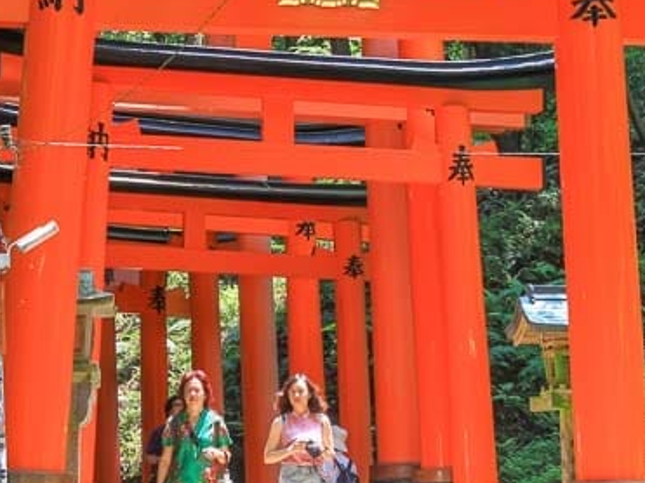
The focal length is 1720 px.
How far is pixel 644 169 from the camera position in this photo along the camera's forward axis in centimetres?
2517

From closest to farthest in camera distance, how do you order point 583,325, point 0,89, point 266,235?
point 583,325
point 0,89
point 266,235

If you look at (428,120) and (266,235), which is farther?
(266,235)

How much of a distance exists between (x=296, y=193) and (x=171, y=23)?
825cm

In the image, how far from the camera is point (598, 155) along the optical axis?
38.5 ft

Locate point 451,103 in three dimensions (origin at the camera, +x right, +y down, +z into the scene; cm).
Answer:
(124, -133, 1656)

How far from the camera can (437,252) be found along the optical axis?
16.8 metres

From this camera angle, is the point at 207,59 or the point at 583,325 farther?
the point at 207,59

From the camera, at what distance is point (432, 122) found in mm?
17487

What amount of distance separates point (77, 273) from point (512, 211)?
14266 millimetres

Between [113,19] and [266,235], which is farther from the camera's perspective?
[266,235]

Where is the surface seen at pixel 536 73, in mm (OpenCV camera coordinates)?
(2012, -1581, 16238)

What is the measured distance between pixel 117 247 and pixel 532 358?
5955mm

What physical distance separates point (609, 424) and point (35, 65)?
183 inches

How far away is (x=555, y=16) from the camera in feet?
40.5

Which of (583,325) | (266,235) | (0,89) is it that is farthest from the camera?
(266,235)

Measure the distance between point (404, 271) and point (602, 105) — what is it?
6087mm

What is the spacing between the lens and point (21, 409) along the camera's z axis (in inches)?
453

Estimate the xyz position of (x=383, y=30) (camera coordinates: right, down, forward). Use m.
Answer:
(0.45, -1.56, 12.70)

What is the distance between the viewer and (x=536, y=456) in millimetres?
21738

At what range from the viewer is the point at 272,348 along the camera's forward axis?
846 inches

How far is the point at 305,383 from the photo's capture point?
12427mm

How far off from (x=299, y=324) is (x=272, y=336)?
0.62 meters
